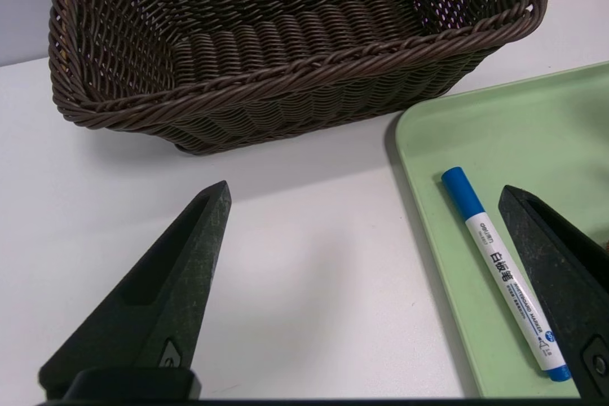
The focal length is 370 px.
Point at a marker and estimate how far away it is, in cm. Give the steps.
Position in the image: (500, 270)
Endpoints: (451, 168), (564, 381)
Size in pixels = √((564 - 451)² + (381 - 168)²) = 241 px
Real size ≈ 14.5 cm
Depth = focal length · real size / size in pixels = 370 · 14.5 / 241 = 22.3 cm
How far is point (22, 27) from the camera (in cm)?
33.7
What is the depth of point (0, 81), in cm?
35.9
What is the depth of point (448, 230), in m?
0.256
